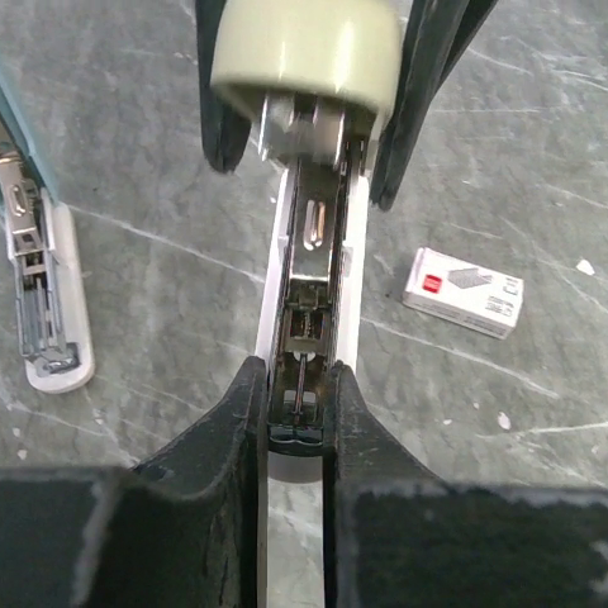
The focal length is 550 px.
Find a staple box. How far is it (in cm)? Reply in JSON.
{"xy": [468, 294], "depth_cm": 27.6}
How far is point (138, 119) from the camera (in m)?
0.330
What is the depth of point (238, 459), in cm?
8.1
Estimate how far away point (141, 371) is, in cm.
26.6
